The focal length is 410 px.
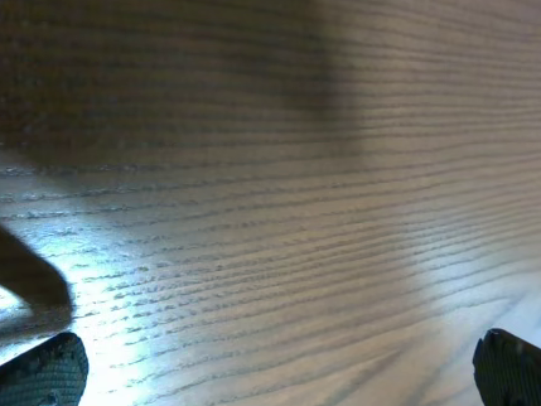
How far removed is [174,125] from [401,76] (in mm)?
81

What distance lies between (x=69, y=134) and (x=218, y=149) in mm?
36

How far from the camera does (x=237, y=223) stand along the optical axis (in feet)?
0.400

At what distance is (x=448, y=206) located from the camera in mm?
177

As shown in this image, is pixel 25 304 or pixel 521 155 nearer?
pixel 25 304

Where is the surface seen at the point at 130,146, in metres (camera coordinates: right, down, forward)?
(-0.033, -0.013, 0.099)

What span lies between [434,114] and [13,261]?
0.142 m

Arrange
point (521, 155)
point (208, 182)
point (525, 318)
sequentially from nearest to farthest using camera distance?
point (208, 182) → point (521, 155) → point (525, 318)

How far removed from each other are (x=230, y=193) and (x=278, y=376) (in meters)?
0.078

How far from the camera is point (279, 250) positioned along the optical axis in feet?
0.439

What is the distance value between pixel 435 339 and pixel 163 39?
0.632ft

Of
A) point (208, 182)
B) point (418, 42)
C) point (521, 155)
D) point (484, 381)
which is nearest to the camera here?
point (484, 381)

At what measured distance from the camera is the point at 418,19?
0.442ft

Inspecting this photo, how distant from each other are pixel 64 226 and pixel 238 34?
0.063m

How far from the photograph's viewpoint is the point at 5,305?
0.095m

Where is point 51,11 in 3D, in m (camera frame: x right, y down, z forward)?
(-0.044, -0.038, 0.083)

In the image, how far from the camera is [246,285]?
13.1cm

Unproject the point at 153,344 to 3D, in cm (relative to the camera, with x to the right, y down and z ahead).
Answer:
(-3.4, 4.1, 11.9)

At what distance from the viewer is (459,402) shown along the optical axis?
0.253m

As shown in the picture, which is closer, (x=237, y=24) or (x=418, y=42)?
(x=237, y=24)

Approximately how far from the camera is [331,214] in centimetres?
14.1

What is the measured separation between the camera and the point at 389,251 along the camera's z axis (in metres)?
0.165
